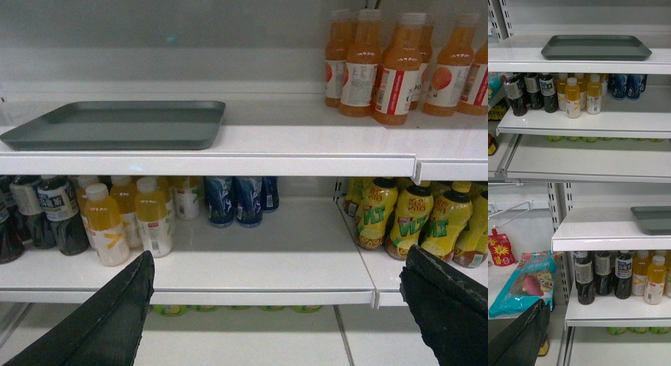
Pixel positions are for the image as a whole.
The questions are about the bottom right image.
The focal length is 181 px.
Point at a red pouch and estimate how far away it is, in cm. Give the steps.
Position in the image: (499, 247)
Edges: (492, 229), (507, 265)
Apparent size = √((507 − 492)² + (265 − 229)²) = 39 px
Real size ≈ 17.5 cm
Distance = focal length × real size / apparent size = 181 × 17.5 / 39 = 81.2 cm
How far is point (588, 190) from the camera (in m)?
0.751
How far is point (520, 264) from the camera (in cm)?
82.3
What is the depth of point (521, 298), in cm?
58.4
